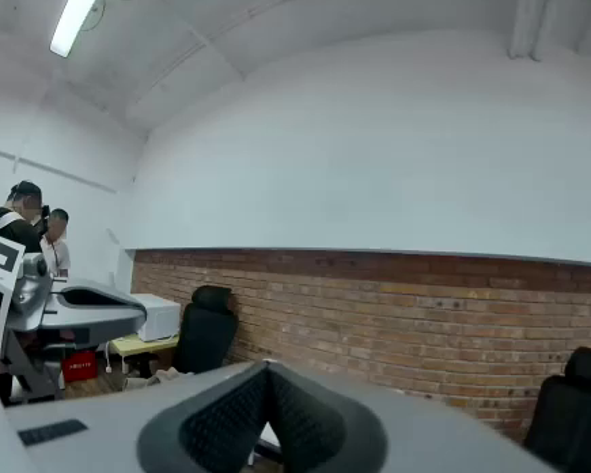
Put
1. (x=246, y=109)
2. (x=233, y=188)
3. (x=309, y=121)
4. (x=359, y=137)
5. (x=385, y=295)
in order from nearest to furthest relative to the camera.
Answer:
(x=385, y=295) < (x=359, y=137) < (x=309, y=121) < (x=233, y=188) < (x=246, y=109)

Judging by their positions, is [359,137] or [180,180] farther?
[180,180]

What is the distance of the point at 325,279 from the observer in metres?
1.13

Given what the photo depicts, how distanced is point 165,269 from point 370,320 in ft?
6.00

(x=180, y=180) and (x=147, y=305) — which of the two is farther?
(x=180, y=180)

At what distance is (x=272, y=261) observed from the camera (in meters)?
1.29

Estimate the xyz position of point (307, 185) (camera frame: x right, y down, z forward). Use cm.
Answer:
(6.9, -28.5, 114.5)

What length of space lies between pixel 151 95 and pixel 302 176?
2.08 metres

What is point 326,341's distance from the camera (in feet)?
3.39

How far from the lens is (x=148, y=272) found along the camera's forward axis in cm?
185.9

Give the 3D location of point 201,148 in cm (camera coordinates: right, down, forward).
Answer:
(-79.9, -78.7, 164.2)

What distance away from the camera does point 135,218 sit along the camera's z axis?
1.93 metres

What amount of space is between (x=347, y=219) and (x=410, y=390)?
3.065 ft

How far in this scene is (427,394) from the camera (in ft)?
2.48

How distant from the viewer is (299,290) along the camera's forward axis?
1.17m

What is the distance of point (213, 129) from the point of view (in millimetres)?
1636

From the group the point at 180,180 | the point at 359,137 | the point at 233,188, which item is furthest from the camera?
the point at 180,180

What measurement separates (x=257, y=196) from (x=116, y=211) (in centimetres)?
201.5

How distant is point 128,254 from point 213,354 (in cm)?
186.7

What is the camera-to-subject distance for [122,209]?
2.03 meters

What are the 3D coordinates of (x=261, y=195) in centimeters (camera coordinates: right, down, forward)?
(-20.7, -25.9, 125.4)

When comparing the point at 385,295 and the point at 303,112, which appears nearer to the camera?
the point at 385,295

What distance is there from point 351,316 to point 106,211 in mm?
2729
